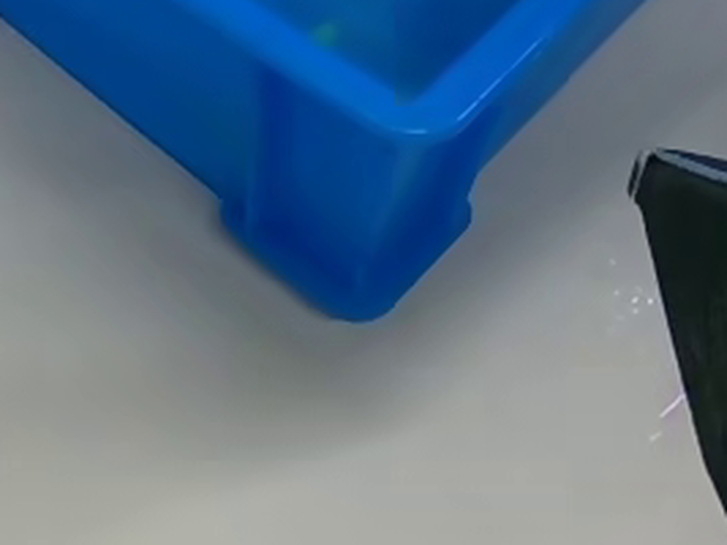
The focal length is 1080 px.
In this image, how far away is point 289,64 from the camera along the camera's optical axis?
18.7 cm

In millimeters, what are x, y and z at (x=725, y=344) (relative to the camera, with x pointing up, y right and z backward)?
(-6, 29, -89)

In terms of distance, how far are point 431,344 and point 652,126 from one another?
8.6cm

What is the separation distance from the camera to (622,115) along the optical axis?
11.12 inches

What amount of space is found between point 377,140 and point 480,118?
26mm

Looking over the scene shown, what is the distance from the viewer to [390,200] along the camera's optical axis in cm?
20.5

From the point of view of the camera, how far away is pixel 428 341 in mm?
248

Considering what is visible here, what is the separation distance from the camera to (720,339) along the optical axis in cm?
9.0

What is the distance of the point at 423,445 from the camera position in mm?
237

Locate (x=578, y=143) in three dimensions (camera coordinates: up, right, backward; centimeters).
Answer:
(3.3, 5.3, -27.8)

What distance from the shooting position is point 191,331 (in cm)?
24.2

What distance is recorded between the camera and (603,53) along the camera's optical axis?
0.955ft

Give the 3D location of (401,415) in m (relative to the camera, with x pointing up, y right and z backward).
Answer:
(-0.031, 0.008, -0.239)

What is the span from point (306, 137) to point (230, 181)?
42 millimetres

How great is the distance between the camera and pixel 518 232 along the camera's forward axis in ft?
0.863

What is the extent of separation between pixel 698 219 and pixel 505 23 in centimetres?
11.2
